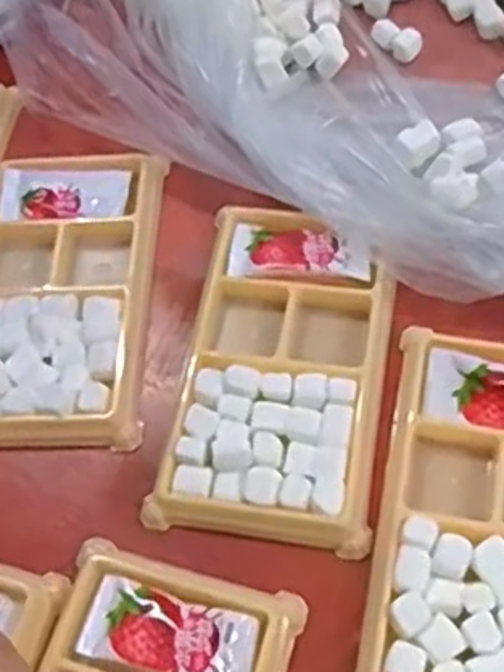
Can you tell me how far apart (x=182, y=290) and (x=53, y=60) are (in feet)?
0.40

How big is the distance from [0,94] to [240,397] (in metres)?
0.20

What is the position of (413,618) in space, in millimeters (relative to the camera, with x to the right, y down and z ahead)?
(51, 89, 297)

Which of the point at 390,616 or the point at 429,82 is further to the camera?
the point at 429,82

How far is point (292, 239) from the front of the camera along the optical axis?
0.38 m

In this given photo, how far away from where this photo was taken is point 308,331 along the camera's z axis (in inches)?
14.60

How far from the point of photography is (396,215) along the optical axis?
1.168 feet

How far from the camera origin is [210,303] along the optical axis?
37.1 centimetres

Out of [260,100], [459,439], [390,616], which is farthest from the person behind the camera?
[260,100]

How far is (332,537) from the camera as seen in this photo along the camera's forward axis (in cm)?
31.8

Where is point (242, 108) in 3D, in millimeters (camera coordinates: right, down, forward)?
(-4, -99, 388)

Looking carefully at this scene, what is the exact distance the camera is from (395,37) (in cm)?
42.1

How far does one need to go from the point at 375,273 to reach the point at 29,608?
17.4 cm

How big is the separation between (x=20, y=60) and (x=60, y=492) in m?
0.21

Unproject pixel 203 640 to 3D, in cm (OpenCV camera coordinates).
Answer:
(-1.5, 9.8, 30.5)

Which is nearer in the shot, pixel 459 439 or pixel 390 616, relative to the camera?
pixel 390 616

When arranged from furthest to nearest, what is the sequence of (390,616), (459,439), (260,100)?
(260,100) → (459,439) → (390,616)

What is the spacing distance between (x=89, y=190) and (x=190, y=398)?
113mm

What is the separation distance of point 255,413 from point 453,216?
10.9 cm

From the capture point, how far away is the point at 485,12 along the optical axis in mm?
422

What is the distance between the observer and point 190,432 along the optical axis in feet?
1.11

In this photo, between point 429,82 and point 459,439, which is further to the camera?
point 429,82

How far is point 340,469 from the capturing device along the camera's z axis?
324 mm
